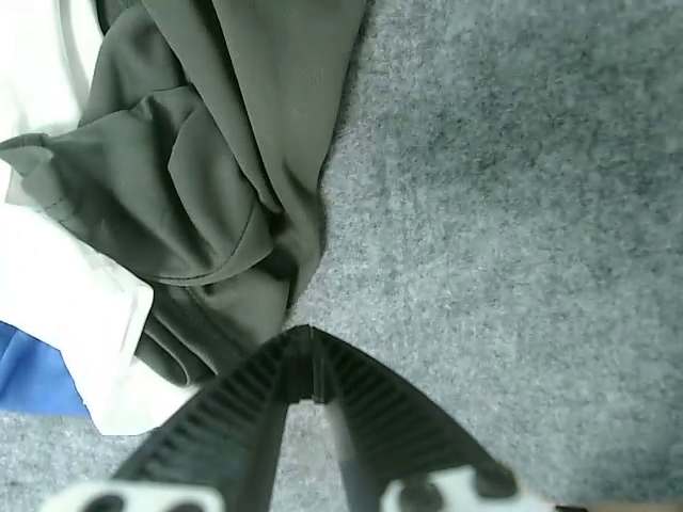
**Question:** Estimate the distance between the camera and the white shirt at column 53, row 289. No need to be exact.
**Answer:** ~18 centimetres

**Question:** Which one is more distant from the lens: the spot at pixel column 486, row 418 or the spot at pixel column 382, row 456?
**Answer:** the spot at pixel column 486, row 418

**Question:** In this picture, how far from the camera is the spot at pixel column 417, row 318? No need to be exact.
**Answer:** ~21 centimetres

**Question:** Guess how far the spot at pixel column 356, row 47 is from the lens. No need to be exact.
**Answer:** ~20 centimetres

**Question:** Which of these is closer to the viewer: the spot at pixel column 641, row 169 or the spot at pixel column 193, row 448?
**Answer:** the spot at pixel column 193, row 448

